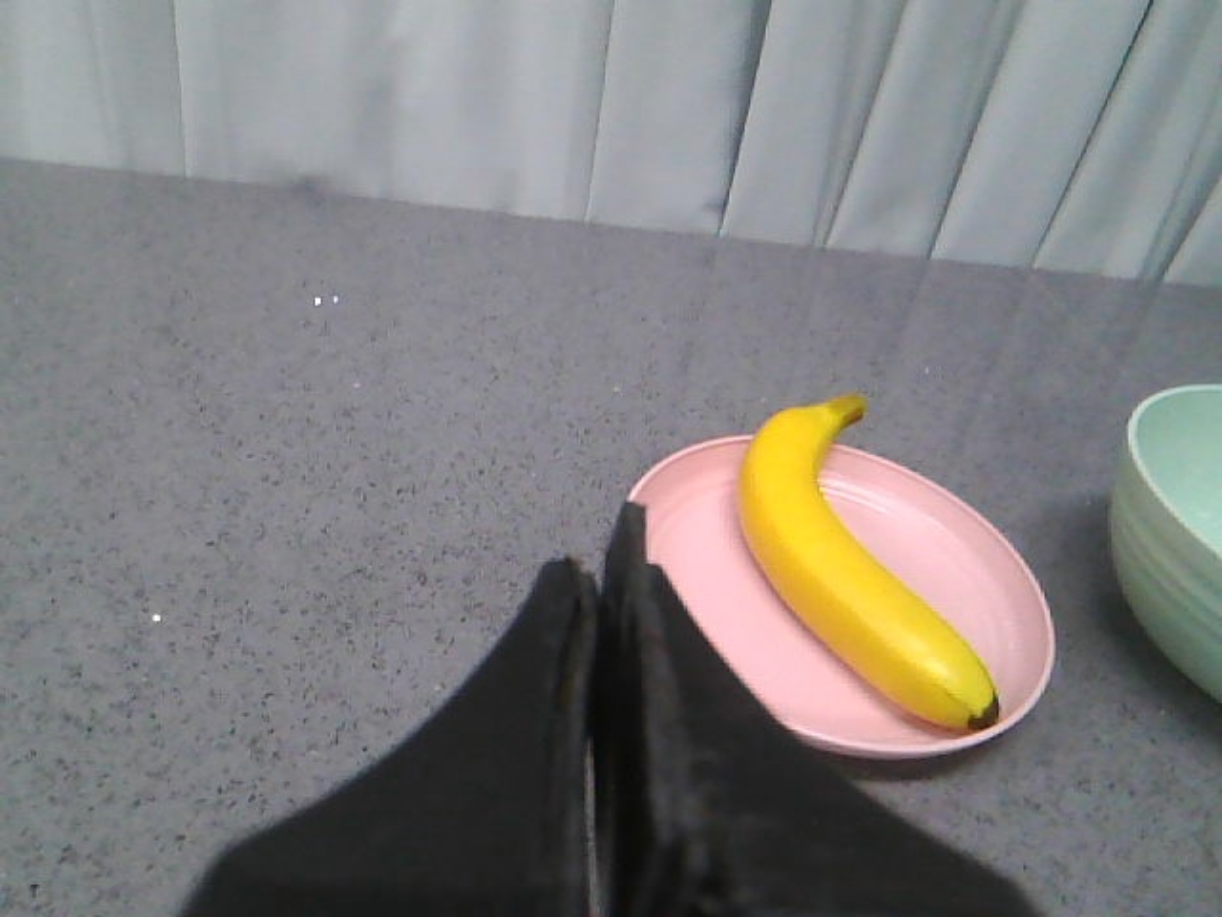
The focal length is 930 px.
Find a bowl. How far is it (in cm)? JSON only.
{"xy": [1165, 516], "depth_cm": 38.2}
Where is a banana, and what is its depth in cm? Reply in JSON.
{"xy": [833, 583], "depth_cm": 40.4}
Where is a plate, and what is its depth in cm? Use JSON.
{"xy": [936, 543], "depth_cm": 47.8}
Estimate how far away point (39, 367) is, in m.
0.521
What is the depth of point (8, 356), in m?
0.525
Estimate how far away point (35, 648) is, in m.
0.371
